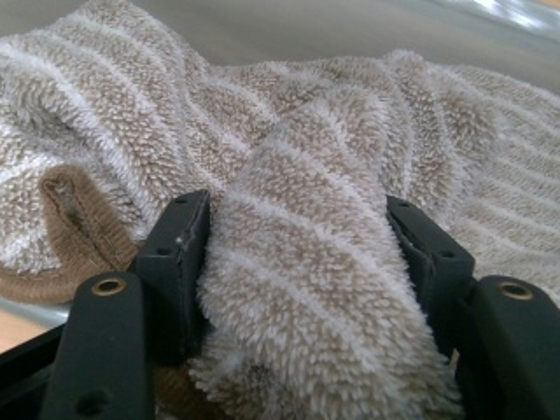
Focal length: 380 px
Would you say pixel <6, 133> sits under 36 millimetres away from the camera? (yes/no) No
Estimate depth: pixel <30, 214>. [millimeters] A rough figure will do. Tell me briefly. Close to 85 millimetres.
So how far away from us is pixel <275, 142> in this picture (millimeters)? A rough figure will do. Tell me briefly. Maybe 100 millimetres.
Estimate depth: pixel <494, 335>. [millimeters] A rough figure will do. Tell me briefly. 63 millimetres from the camera.
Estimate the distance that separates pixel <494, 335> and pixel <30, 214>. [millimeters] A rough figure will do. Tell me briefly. Around 97 millimetres, point to point.
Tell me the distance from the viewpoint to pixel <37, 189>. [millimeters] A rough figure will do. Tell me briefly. Maybe 85 millimetres.
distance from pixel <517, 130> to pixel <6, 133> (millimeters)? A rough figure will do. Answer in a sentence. I get 176 millimetres.
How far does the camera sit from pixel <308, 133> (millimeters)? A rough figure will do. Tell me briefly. Around 99 millimetres.
